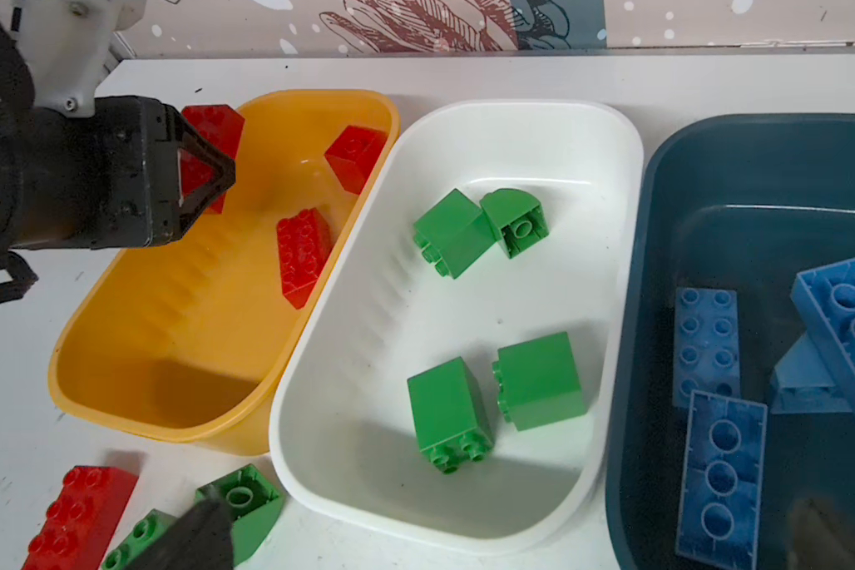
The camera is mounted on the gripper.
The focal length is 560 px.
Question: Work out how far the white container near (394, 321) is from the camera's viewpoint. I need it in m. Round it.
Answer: Looks like 0.36m.

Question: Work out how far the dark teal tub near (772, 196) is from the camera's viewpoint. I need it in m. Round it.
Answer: Looks like 0.34m.

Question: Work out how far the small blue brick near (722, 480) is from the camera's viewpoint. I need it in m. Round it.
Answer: Looks like 0.25m.

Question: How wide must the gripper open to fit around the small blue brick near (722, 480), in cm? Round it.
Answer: It's about 3cm across.

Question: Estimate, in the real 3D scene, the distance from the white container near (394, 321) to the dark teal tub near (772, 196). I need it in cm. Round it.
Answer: Around 25cm.

